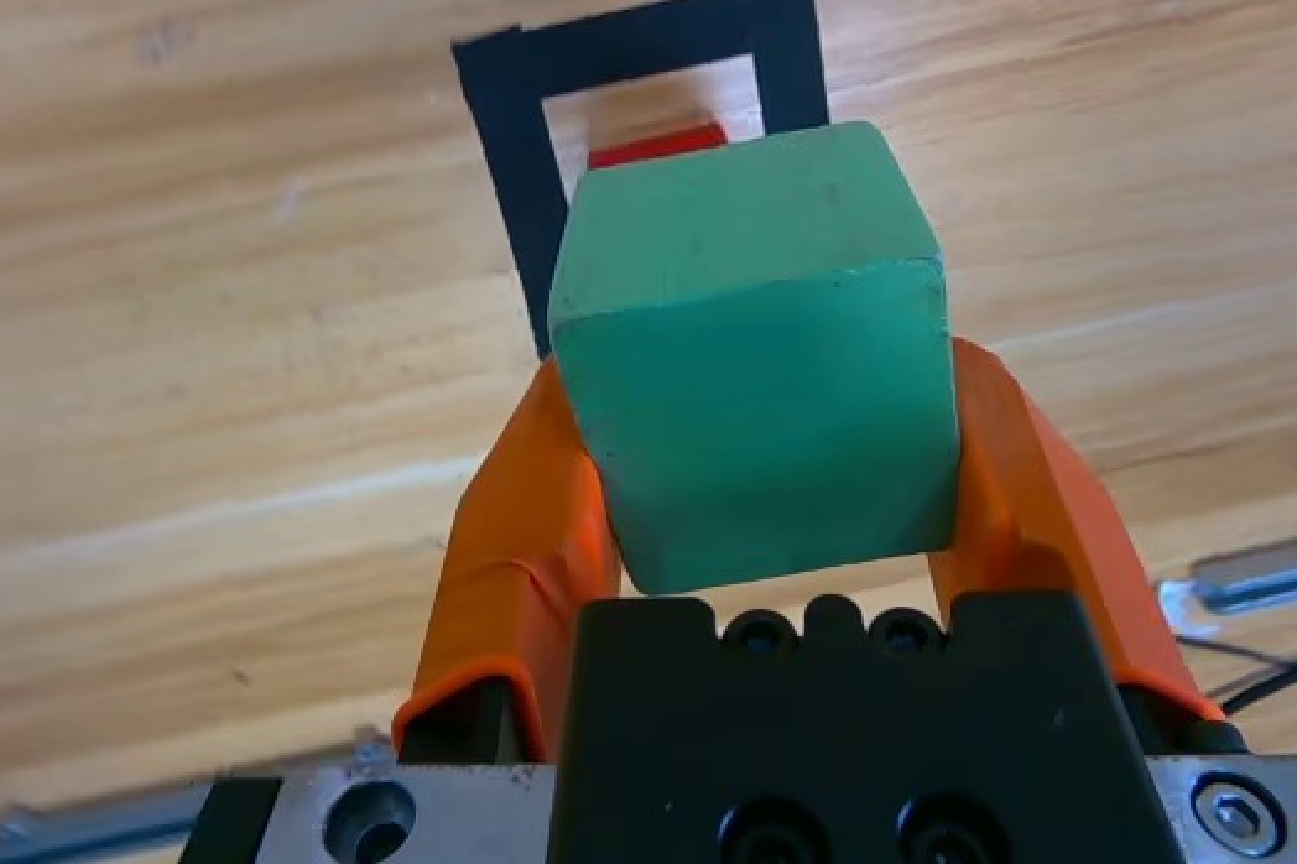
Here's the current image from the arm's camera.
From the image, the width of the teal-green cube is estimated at 0.042m.
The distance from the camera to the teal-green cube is 0.105m.
